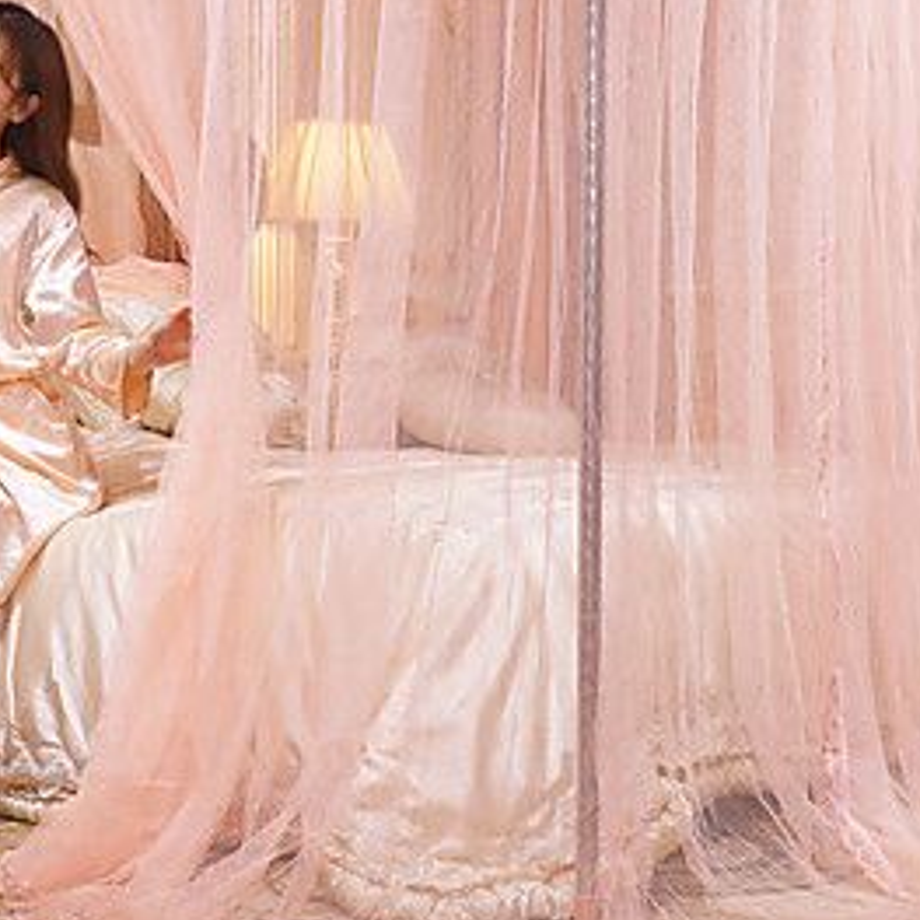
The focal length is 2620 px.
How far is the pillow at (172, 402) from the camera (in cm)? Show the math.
Endpoints: (145, 397), (305, 412)
Physical size ≈ 24.4 cm
Size in the image = sqrt((305 - 145)^2 + (412 - 397)^2) = 161 px
Distance from the camera = focal length * physical size / size in the image = 2620 * 24.4 / 161 = 397.1 cm
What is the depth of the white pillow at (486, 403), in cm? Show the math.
Endpoints: (399, 401), (578, 421)
Physical size ≈ 24.3 cm
Size in the image = sqrt((578 - 399)^2 + (421 - 401)^2) = 180 px
Distance from the camera = focal length * physical size / size in the image = 2620 * 24.3 / 180 = 353.7 cm
